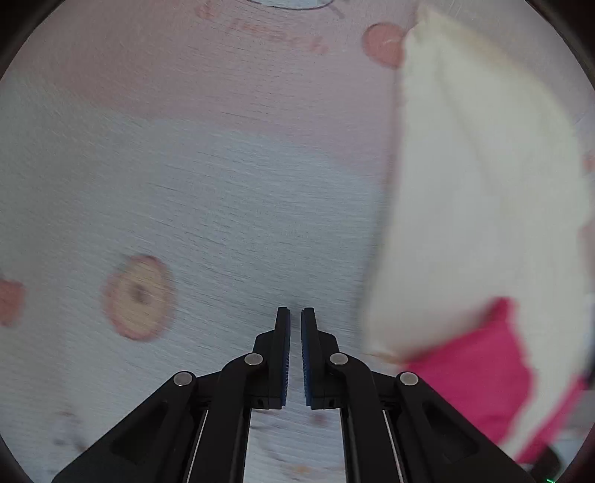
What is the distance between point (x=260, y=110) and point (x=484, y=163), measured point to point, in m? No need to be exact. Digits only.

0.21

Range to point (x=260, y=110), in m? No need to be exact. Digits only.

0.14

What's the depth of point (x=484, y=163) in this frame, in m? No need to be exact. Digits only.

0.16

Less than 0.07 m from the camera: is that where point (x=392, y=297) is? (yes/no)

no

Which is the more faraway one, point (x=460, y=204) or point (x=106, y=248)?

point (x=460, y=204)

